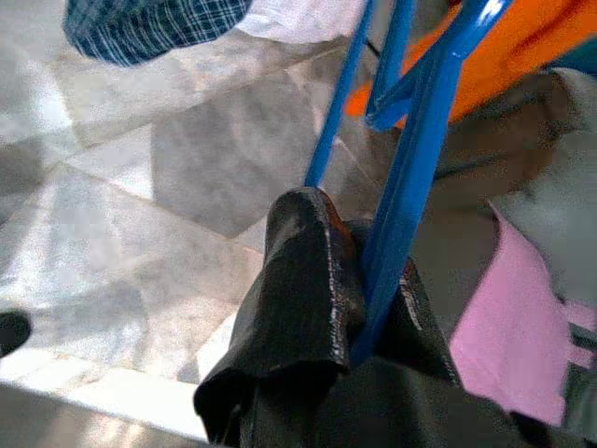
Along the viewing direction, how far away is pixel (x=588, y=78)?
76.6 cm

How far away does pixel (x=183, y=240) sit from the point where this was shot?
74.7 cm

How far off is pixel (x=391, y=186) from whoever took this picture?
6.9 cm

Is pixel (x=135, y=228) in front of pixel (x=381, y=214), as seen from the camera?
no

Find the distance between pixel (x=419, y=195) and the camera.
6.4 cm

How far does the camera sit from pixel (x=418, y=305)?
6.2 cm

